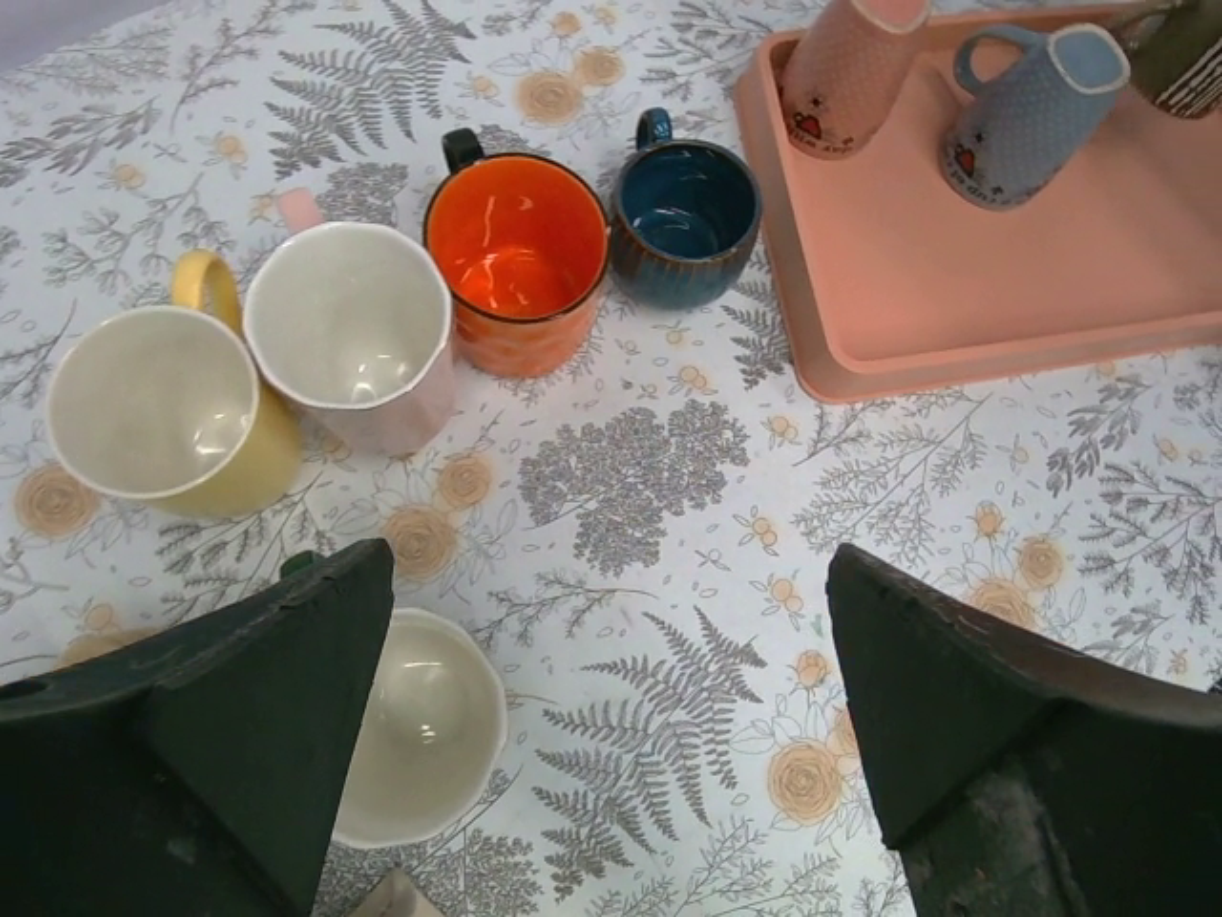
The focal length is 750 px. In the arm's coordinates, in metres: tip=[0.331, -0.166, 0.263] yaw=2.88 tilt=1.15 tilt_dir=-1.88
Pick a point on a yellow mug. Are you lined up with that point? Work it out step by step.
Yellow mug: at (155, 409)
Where the gripper would land if lowered vertically: (555, 635)
Gap right in the picture ≈ -0.196 m
Gap up in the picture ≈ 0.097 m
Picture right, in the arm's axes = (cos(yaw), sin(yaw)) = (cos(2.88), sin(2.88)) = (-0.966, 0.259)
Picture up, in the arm's axes = (-sin(yaw), cos(yaw)) = (-0.259, -0.966)
Move = gap right × picture right + gap up × picture up = -0.196 × (-0.966, 0.259) + 0.097 × (-0.259, -0.966) = (0.164, -0.144) m
Target = tip + move = (0.331, -0.166) + (0.164, -0.144) = (0.495, -0.310) m
Length of the move = √(0.164² + (-0.144)²) = 0.218 m
Lined up (within 0.02 m)? 0.218 ≥ 0.02, so no
